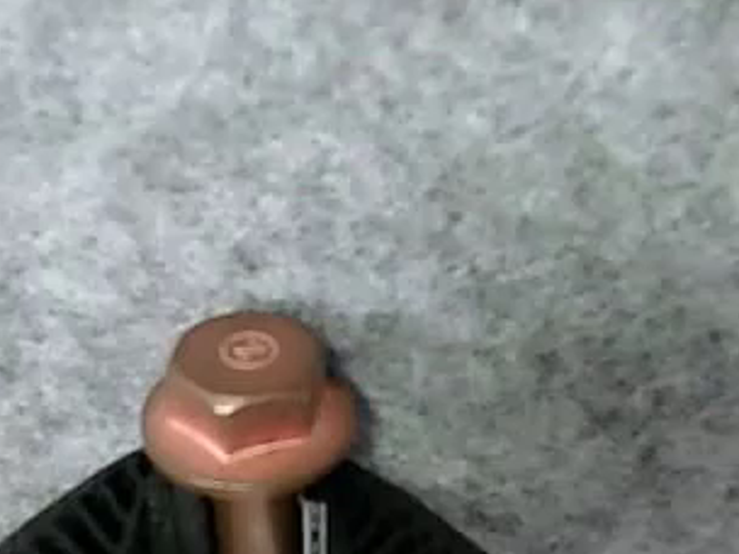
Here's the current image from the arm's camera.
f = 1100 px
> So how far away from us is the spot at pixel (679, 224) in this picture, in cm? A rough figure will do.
About 10 centimeters
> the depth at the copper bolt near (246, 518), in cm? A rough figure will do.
About 11 centimeters
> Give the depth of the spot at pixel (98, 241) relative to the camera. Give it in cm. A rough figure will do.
About 11 centimeters
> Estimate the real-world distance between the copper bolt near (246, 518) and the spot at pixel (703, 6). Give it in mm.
About 65 millimeters
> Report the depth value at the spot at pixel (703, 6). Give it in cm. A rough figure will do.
About 9 centimeters
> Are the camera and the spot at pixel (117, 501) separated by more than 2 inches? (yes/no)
Yes
